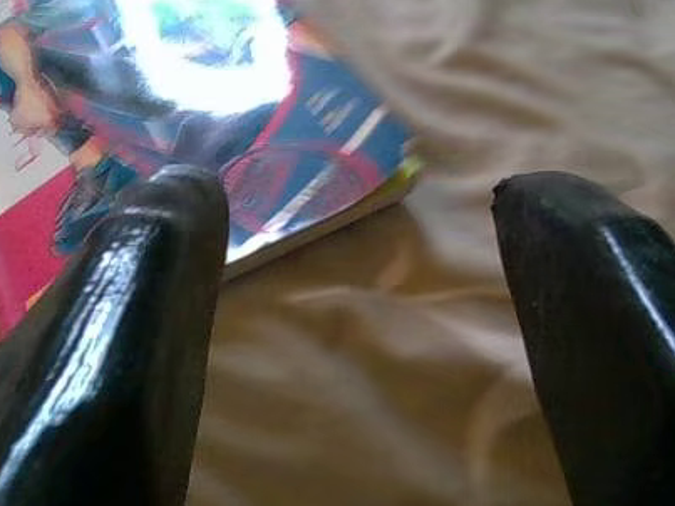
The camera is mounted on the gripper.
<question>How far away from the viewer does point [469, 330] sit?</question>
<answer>0.225 meters.</answer>
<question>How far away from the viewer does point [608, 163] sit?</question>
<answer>0.258 meters.</answer>
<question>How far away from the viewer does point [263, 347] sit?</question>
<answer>0.217 meters.</answer>
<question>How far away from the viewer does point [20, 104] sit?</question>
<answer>0.243 meters.</answer>
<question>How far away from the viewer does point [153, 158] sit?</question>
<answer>0.231 meters.</answer>
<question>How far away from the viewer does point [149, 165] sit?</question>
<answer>0.230 meters.</answer>
